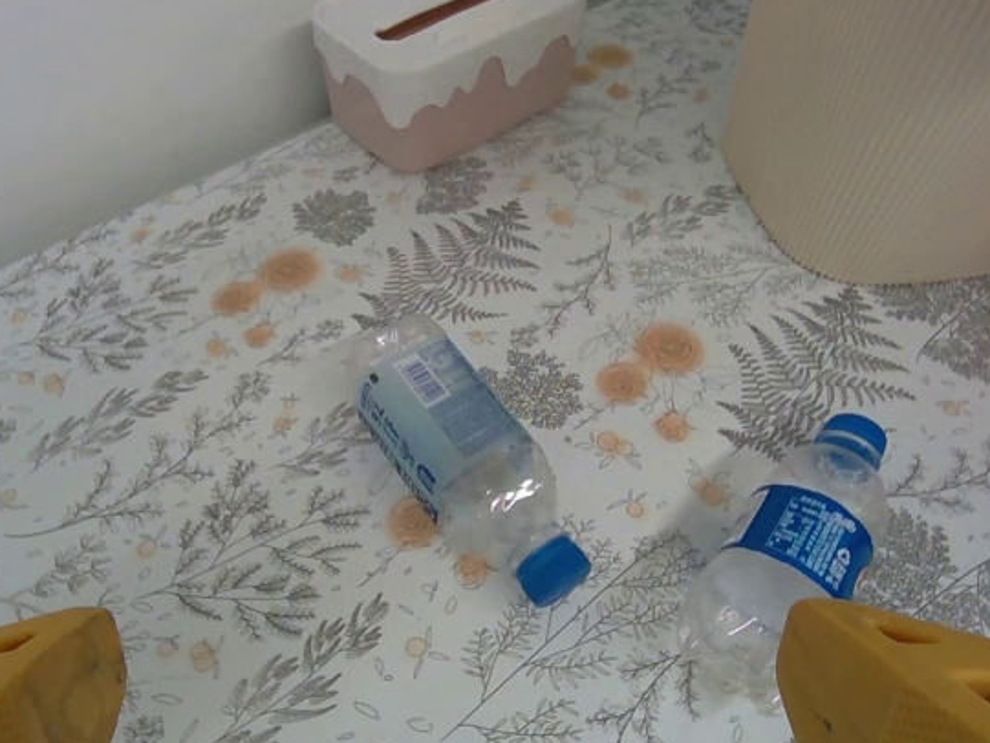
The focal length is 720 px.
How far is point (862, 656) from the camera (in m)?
0.076
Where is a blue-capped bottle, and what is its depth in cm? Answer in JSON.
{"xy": [806, 535], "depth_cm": 30.6}
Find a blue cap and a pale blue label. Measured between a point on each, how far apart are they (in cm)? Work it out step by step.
Blue cap: at (555, 568), depth ~ 32.2 cm
Pale blue label: at (432, 416), depth ~ 35.1 cm
Difference in the image plane ~ 8.6 cm
Depth difference = 35.1 - 32.2 = 2.9 cm
Straight-line distance = sqrt(difference in the image plane**2 + depth difference**2) = sqrt(8.6**2 + 2.9**2) = 9.1 cm
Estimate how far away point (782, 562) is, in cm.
29.9
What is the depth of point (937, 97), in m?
0.350
